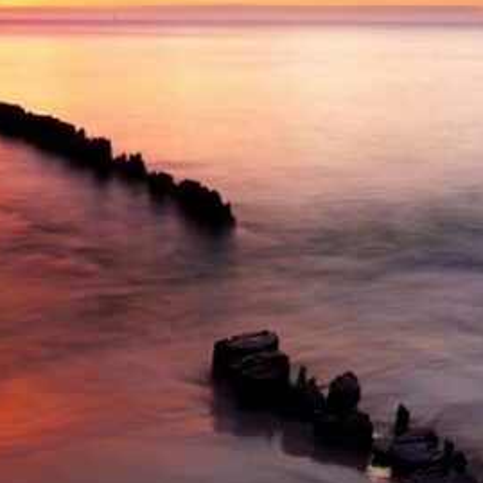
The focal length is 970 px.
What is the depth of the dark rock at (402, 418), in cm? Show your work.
Endpoints: (403, 403), (400, 436)
True size: about 35.1 cm
Size in pixels = sqrt((403 - 400)^2 + (436 - 403)^2) = 33 px
Distance from the camera = focal length * true size / size in pixels = 970 * 35.1 / 33 = 1031.7 cm
